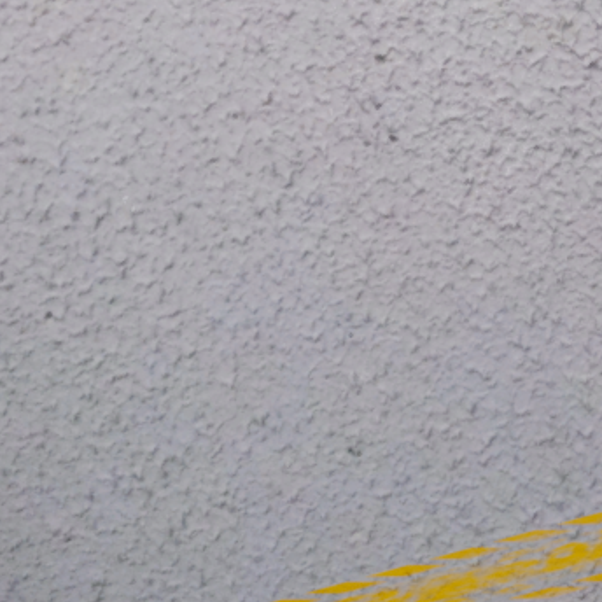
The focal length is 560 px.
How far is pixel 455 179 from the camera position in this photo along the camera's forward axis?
2.63 ft

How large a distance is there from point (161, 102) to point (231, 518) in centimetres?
64

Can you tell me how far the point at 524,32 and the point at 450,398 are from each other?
21.8 inches

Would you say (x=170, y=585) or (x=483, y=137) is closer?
(x=483, y=137)

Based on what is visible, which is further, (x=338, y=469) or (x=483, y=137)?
(x=338, y=469)

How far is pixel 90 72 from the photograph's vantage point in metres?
0.80

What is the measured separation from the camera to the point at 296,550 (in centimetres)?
91

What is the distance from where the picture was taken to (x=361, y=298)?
839 mm

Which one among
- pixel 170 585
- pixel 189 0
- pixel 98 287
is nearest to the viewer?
pixel 189 0

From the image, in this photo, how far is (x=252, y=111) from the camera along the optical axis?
799 millimetres

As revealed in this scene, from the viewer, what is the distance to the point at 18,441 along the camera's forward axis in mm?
903

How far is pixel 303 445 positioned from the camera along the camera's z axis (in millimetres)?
883

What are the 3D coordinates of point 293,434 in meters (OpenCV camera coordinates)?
(-0.01, 0.20, 0.88)

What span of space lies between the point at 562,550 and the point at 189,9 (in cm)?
99

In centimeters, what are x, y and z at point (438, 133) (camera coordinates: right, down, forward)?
(20, -25, 79)

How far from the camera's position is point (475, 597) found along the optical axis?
911 millimetres

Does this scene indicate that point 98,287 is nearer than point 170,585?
Yes

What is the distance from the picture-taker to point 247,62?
2.58ft

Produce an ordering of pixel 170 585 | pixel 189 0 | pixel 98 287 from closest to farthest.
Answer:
pixel 189 0 → pixel 98 287 → pixel 170 585

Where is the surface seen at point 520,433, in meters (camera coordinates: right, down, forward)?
(0.34, 0.20, 0.86)

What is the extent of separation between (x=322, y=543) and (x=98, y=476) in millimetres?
355

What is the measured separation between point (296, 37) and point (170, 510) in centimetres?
73

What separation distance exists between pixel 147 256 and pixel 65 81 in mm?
280
